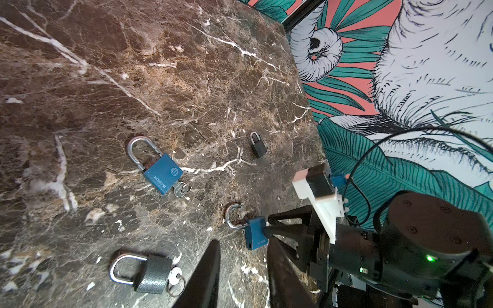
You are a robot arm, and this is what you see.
Lining up with the green light at (429,258) — what's the left/right and up/down move for the gripper?
A: right 16.4 cm / down 5.9 cm B: left 16.4 cm / down 5.9 cm C: left 16.4 cm / up 5.9 cm D: right 16.4 cm / up 5.9 cm
A
I'm aiming for the round black housing at (427,224): left or right from here?
A: left B: right
B
Along the gripper's pointing direction, would the green light at (429,258) lie beyond a 5.6 cm advance?
A: Yes B: No
B
would 10 cm of forward travel leave the gripper short of the round black housing at (427,224)
A: No B: Yes
A
